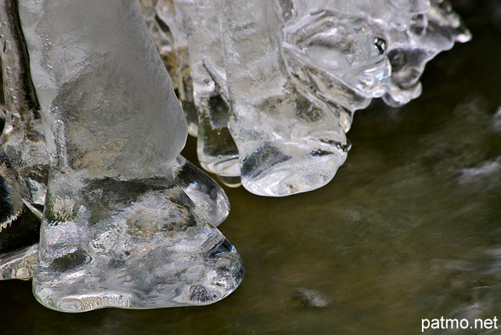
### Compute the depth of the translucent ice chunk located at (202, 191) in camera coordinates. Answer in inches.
19.9 inches

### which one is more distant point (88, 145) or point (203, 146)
point (203, 146)

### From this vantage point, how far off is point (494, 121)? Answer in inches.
22.2 inches

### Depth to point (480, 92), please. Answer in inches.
23.8 inches

